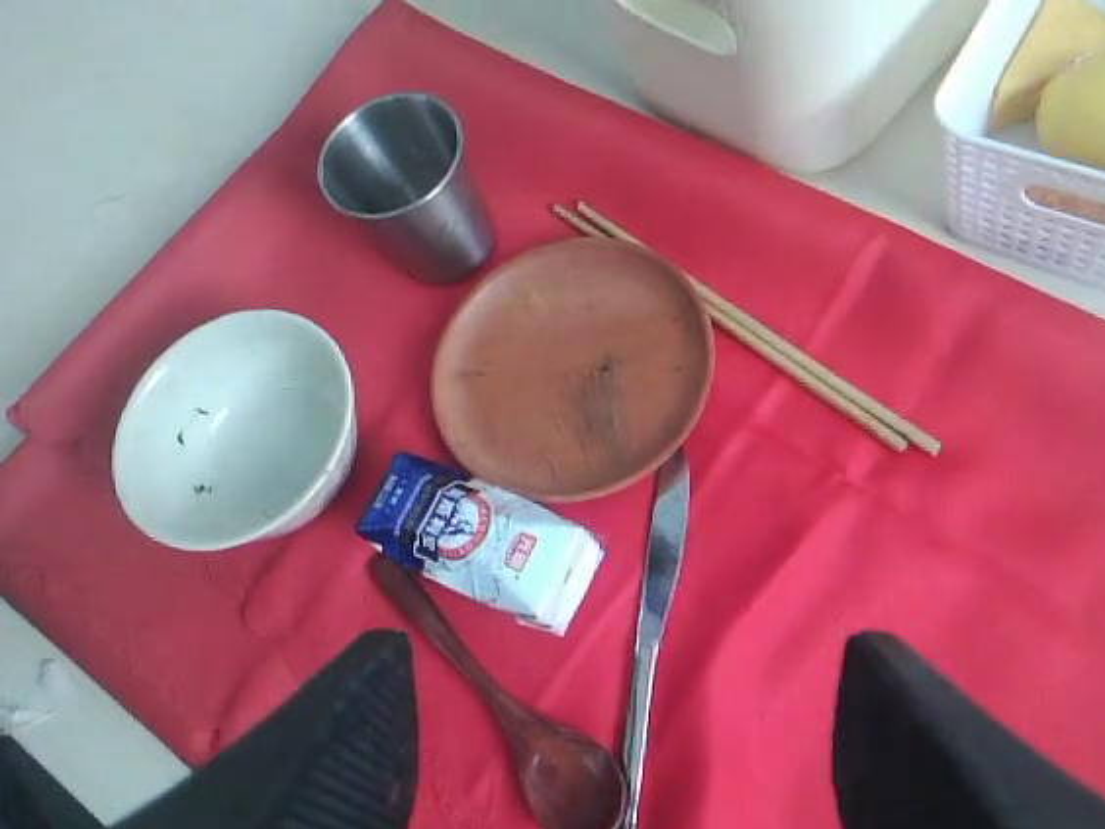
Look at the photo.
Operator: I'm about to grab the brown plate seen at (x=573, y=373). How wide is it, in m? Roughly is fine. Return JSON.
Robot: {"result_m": 0.14}
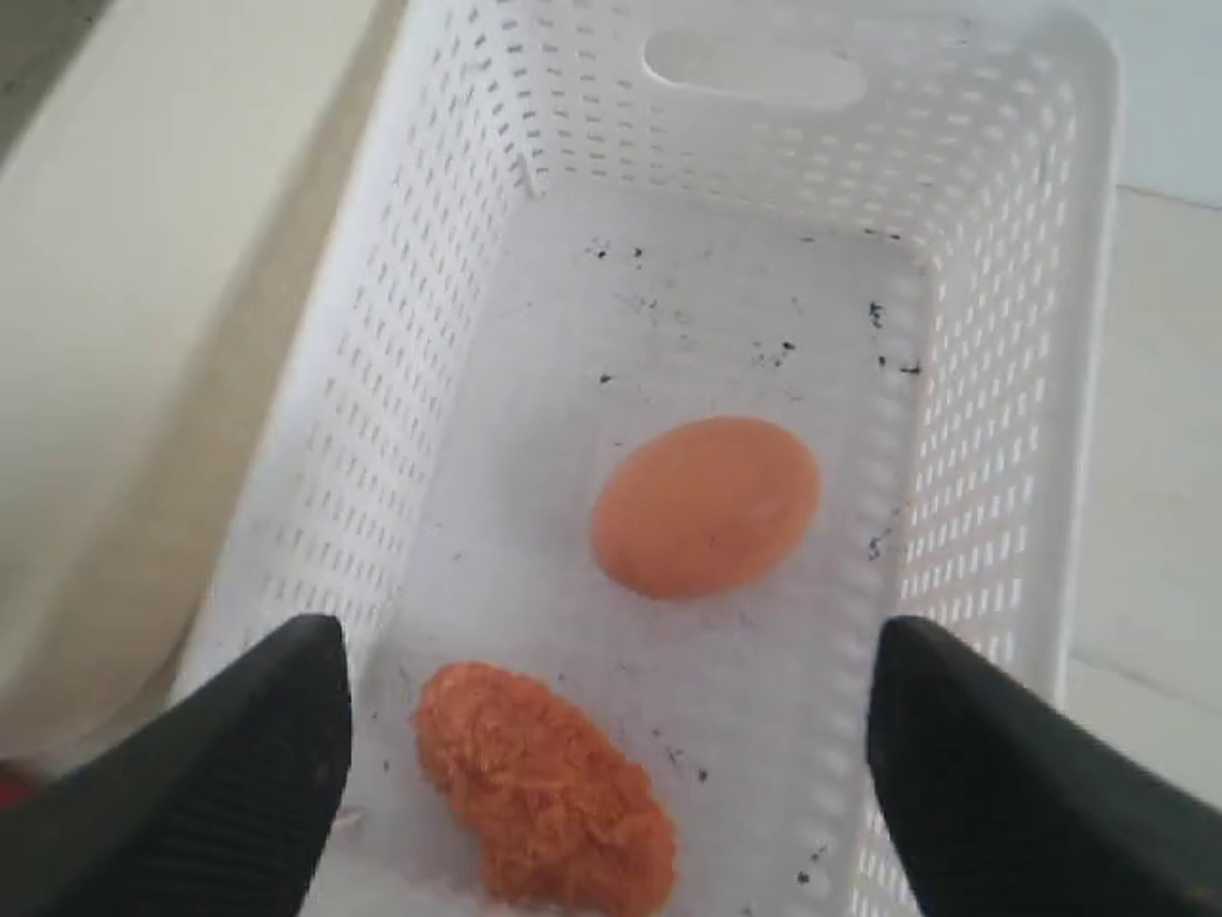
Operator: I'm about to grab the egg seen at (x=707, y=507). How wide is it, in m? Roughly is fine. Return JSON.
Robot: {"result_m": 0.06}
